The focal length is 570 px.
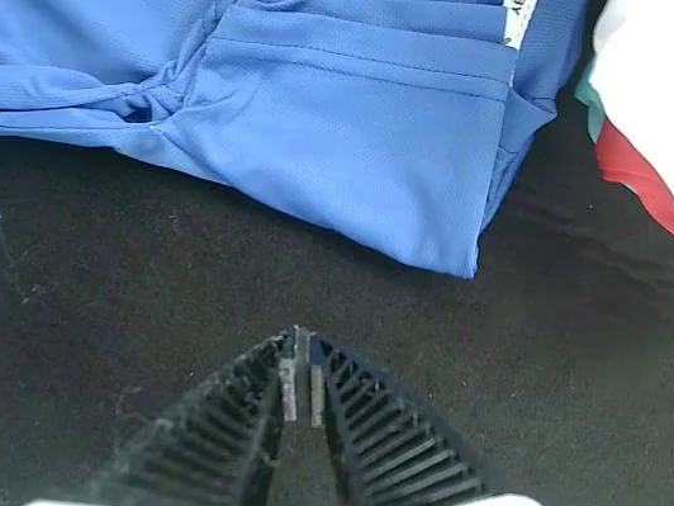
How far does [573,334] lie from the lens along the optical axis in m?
0.27

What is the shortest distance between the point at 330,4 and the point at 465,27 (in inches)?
2.01

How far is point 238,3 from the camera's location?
21.6 centimetres

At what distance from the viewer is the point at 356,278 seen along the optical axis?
0.858 ft

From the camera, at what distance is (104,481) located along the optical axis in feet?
0.28

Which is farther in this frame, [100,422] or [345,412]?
[100,422]

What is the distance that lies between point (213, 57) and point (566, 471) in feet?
0.84

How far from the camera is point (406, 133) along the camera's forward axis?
229mm

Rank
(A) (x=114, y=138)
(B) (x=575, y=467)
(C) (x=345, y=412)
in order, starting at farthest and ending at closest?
(B) (x=575, y=467) → (A) (x=114, y=138) → (C) (x=345, y=412)

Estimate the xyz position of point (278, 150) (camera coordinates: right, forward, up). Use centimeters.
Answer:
(-2.4, 23.1, 4.1)

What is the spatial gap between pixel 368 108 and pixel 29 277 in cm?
16.7

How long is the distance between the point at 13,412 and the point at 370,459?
245mm

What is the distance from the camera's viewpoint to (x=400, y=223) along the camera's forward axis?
0.23m

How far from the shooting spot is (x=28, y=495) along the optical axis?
285 mm

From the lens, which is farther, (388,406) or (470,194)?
(470,194)

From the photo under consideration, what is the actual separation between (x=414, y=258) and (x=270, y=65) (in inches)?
3.77

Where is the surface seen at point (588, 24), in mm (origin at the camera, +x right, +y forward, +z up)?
(96, 223, 87)

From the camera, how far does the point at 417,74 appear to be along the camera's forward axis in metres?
0.22

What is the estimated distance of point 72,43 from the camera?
219 millimetres

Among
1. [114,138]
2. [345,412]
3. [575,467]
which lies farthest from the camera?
[575,467]

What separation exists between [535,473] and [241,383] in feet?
0.76

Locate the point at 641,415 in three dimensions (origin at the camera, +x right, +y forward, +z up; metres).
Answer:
(0.149, 0.285, -0.079)
